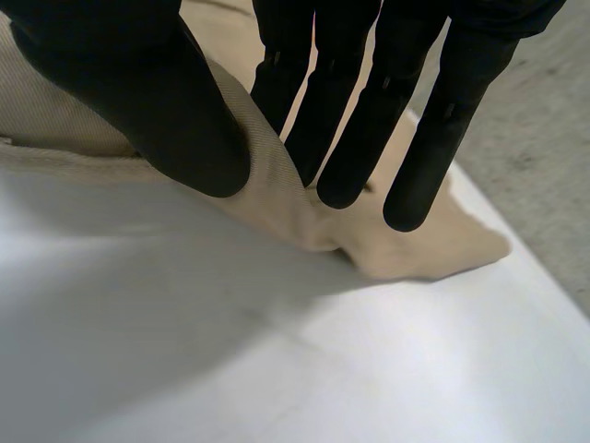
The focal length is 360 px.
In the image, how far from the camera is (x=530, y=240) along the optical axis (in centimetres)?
46.8
